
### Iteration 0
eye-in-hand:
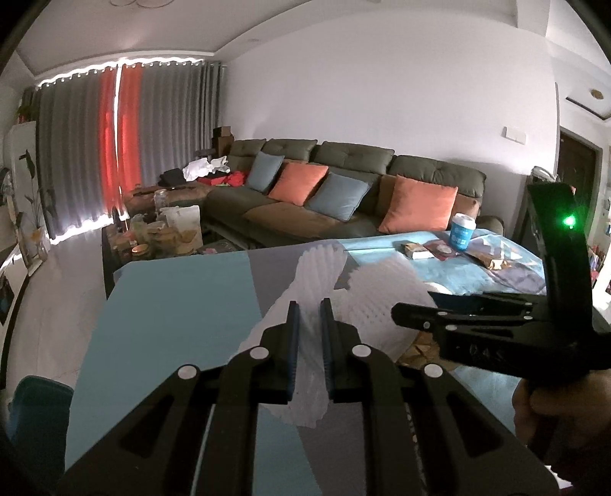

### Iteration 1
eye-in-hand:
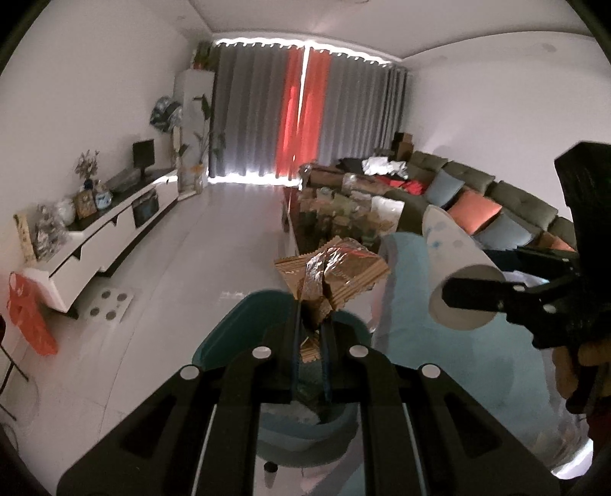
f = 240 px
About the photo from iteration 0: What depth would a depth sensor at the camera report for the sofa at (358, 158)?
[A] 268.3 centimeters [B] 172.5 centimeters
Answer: B
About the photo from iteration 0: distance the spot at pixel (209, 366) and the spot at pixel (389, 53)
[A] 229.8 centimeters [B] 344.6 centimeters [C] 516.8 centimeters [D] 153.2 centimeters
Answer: A
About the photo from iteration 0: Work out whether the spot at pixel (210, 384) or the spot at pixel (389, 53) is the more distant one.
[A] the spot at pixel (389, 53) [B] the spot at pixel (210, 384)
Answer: A
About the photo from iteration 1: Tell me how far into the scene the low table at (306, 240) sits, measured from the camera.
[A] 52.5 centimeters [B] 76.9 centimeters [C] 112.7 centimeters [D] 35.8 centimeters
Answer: C
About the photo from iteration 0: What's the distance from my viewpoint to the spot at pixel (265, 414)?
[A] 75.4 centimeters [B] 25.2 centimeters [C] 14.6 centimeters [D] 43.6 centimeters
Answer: C
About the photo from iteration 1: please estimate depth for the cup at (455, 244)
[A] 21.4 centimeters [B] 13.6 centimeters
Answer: B
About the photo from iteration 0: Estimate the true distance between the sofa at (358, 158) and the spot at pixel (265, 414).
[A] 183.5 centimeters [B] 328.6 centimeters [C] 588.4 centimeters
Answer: A
